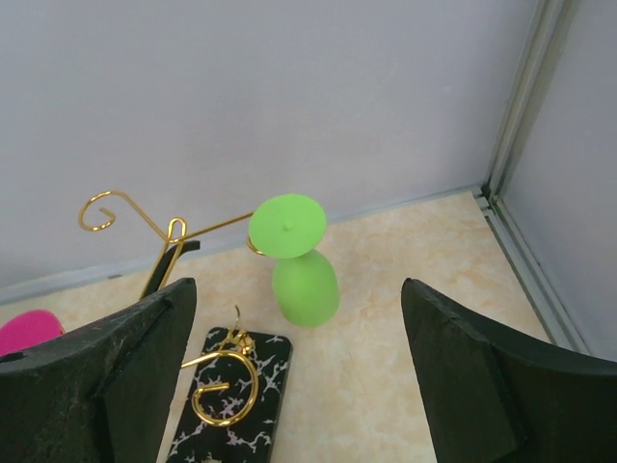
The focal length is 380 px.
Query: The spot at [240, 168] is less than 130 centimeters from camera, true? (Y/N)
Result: Y
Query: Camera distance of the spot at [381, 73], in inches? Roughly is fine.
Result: roughly 19 inches
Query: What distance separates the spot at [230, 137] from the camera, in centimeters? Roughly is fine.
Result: roughly 53 centimeters
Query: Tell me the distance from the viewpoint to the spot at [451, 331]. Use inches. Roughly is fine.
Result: roughly 4 inches
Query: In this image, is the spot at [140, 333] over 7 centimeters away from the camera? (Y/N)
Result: Y
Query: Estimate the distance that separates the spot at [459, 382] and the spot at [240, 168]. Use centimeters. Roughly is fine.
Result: roughly 53 centimeters
